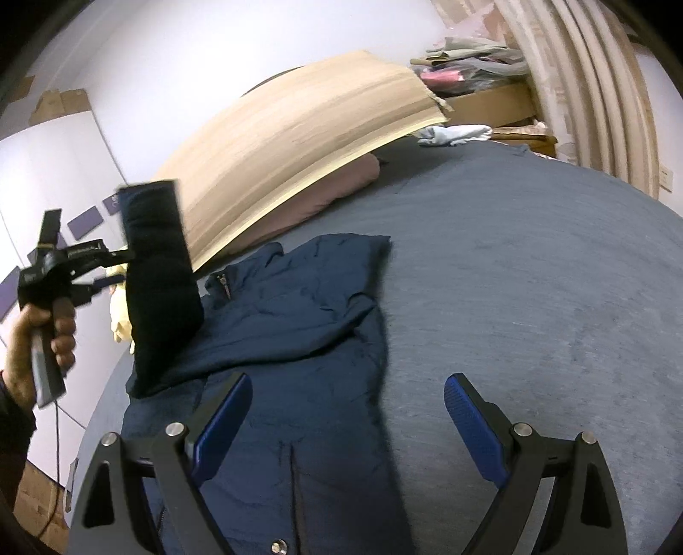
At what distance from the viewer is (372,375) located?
22.2 centimetres

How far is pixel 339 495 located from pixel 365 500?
0.019m

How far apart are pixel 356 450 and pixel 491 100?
4.659 ft

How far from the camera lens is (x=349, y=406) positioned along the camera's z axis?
201 mm

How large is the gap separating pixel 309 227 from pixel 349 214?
109 mm

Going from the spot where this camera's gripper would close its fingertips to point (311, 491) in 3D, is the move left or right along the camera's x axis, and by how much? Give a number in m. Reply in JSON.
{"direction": "left", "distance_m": 0.025}

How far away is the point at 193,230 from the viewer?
0.649 m

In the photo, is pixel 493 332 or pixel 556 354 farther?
pixel 493 332

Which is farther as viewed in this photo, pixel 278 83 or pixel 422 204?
pixel 278 83

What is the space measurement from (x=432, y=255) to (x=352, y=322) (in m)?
0.145

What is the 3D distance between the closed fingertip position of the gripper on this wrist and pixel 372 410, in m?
0.084

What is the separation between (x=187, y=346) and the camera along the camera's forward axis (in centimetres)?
36.5

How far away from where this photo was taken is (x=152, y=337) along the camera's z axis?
0.314 meters

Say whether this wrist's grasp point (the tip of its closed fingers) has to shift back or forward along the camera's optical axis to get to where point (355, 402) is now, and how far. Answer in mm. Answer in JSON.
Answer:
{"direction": "forward", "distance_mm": 74}

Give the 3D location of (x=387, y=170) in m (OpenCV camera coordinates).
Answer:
(0.128, -0.398, 0.733)

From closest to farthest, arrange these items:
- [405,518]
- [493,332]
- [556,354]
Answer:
[405,518], [556,354], [493,332]

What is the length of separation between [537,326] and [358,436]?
0.574 ft

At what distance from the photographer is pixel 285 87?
544 millimetres

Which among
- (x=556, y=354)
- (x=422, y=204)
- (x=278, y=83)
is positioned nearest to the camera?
(x=556, y=354)

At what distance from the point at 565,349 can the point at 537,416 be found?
2.51 inches

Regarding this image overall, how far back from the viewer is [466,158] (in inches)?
23.07

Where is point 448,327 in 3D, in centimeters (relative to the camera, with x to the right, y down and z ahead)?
(9.5, 2.4, 23.3)

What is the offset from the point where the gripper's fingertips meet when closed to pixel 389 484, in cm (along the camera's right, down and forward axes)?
(2.8, 8.6, 1.6)

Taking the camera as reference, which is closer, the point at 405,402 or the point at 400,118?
the point at 405,402

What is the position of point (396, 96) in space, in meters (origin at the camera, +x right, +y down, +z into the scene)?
(0.113, -0.458, 0.453)

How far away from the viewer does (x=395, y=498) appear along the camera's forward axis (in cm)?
13.7

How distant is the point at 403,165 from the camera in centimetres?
72.6
